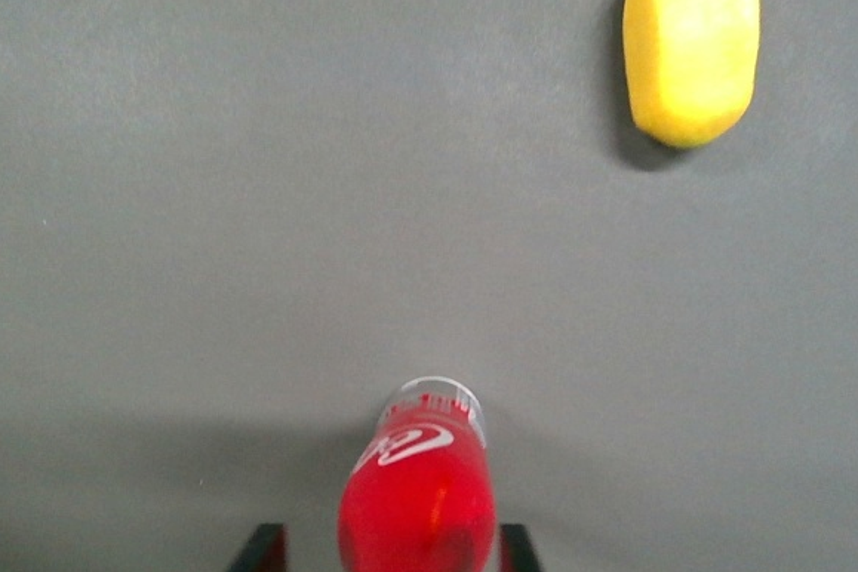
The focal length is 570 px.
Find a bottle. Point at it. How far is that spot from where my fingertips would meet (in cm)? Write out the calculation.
Where the fingertips would meet: pixel (385, 549), depth ≈ 15.5 cm
Bottle: pixel (418, 509), depth ≈ 15.4 cm
Forward = object depth − fingertip depth = 15.4 − 15.5 = -0.1 cm
Right of the fingertips ≈ 0.9 cm
Down from the fingertips ≈ -1.1 cm
Total distance = √(forward² + right² + down²) = √((-0.1)² + 0.9² + (-1.1)²) = 1.4 cm
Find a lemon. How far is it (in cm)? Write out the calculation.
Location: (691, 48)
Opposite edges: (626, 72), (755, 72)
Size in the image = 755 − 626 = 129 px
Physical size ≈ 4.9 cm
Distance from the camera = focal length × physical size ÷ size in the image = 570 × 4.9 ÷ 129 = 21.7 cm
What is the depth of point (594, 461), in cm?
29.3
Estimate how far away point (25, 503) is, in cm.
31.3
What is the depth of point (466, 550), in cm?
15.1
